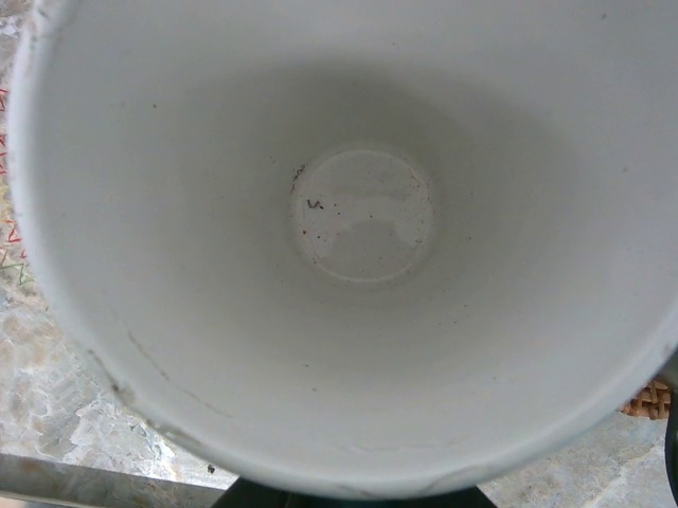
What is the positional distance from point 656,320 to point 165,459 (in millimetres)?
166

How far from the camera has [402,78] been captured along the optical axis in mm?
108

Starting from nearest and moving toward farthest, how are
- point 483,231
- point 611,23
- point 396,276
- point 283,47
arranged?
point 611,23 → point 283,47 → point 483,231 → point 396,276

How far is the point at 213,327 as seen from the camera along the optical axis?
65 mm

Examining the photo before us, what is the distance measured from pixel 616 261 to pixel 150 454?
0.167m

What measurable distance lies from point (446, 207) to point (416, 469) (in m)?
0.106

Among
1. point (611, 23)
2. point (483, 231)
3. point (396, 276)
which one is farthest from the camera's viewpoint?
point (396, 276)

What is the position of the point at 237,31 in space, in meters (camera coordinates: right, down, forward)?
(-0.020, -0.042, 0.077)

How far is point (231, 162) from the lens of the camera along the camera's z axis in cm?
9.7

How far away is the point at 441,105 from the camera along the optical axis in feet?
0.359

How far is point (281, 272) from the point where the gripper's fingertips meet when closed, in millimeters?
41

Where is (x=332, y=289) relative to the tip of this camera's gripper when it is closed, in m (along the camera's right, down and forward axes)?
(-0.006, -0.023, 0.041)

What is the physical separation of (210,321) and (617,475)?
16.5 centimetres

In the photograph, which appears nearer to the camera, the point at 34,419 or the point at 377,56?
the point at 377,56

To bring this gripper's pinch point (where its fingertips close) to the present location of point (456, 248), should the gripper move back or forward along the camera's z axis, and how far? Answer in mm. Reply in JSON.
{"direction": "forward", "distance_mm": 32}

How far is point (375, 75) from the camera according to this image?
10.9cm

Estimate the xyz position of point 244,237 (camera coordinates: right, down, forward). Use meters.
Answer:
(-0.024, -0.004, 0.102)

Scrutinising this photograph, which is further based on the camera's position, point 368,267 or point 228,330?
point 368,267

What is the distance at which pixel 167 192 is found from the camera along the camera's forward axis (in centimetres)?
7.3

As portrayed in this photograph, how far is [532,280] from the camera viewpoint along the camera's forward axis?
0.079 metres

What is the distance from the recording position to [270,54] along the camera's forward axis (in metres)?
0.089

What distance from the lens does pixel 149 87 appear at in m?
0.065

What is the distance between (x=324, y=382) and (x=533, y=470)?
128mm

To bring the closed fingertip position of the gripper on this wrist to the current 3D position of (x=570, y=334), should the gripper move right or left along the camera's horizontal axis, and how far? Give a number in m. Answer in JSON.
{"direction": "right", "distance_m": 0.031}

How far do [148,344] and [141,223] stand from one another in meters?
0.022

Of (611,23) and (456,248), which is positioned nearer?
(611,23)

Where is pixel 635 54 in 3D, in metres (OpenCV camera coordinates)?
(0.044, -0.030, 0.062)
